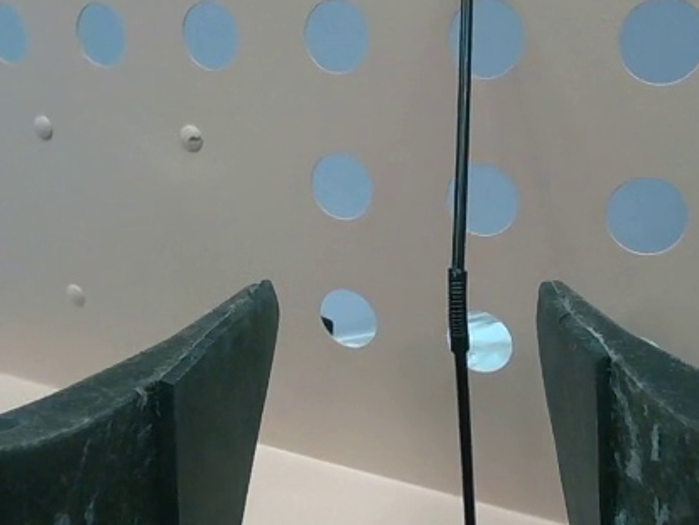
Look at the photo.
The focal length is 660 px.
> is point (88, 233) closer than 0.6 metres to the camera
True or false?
true
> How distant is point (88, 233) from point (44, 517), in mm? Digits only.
201
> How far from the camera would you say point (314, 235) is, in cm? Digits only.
21.0
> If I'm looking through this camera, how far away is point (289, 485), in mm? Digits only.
232
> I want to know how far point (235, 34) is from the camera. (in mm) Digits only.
199
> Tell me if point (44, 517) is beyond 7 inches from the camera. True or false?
false
